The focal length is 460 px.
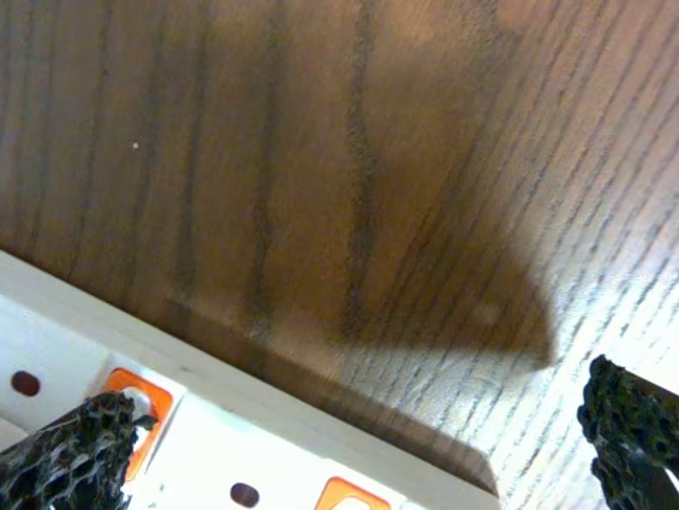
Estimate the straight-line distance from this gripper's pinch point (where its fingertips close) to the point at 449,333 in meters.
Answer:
0.04

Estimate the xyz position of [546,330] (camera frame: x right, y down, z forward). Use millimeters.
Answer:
(49, 18, 109)

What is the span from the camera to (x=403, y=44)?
0.10m

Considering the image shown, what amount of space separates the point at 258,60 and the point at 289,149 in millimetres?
21

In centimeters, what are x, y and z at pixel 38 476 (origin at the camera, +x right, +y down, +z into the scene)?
(-4.5, 3.3, 6.7)

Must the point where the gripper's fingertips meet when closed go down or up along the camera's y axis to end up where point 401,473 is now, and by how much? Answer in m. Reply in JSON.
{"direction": "down", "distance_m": 0.018}

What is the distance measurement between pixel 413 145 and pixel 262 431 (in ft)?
0.24

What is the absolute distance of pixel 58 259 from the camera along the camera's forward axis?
0.402ft

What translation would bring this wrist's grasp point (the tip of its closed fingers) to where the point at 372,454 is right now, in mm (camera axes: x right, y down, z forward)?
(9, 14, 17)

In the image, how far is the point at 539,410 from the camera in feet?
0.37

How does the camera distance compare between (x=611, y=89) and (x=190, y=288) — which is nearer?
(x=611, y=89)

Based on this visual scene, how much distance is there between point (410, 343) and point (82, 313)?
8.1 centimetres

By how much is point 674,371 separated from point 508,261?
1.83 inches

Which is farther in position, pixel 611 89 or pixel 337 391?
pixel 337 391

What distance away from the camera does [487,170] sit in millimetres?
103

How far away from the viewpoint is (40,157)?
0.385 ft

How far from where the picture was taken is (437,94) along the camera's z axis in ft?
0.33

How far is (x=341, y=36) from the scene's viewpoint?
102 millimetres

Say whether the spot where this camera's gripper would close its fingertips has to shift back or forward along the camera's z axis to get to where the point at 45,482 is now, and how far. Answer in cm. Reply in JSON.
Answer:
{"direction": "back", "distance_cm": 2.6}

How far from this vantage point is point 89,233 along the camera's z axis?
120 mm

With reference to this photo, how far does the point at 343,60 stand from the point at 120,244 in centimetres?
7.3

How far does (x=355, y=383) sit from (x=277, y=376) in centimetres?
2.1

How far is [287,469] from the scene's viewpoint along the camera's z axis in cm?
10.4

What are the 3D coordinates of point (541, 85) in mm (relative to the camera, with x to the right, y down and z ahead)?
(43, -36, 98)
